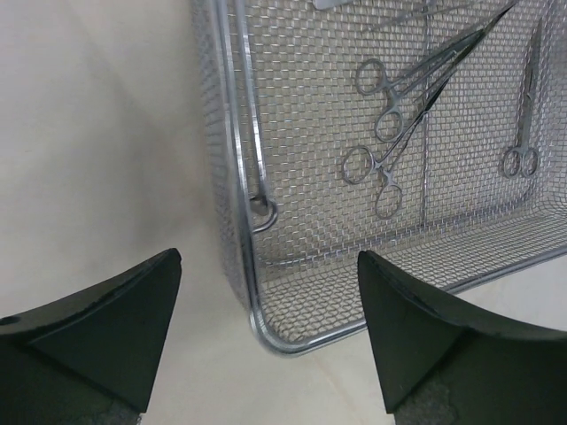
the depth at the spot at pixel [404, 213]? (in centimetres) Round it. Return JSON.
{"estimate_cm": 27}
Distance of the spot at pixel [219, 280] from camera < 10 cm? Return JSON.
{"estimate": false}
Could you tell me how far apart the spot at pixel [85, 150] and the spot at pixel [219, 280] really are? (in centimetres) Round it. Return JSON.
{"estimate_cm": 10}
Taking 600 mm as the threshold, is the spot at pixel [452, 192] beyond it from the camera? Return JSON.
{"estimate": false}
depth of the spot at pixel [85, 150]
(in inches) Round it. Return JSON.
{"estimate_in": 7}
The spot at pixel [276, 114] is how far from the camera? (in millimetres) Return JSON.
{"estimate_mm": 214}
